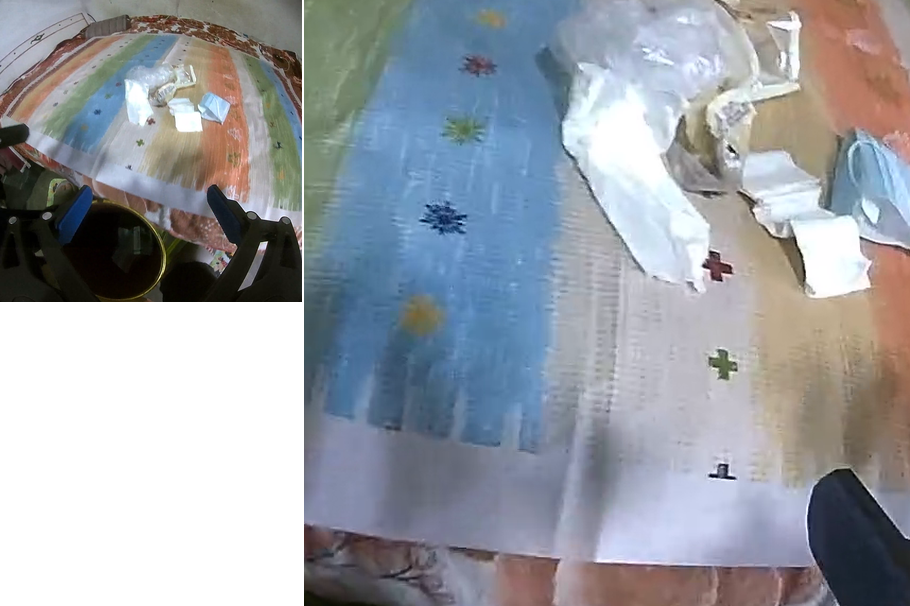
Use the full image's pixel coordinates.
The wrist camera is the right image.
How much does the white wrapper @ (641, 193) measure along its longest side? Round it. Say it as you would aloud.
thirteen centimetres
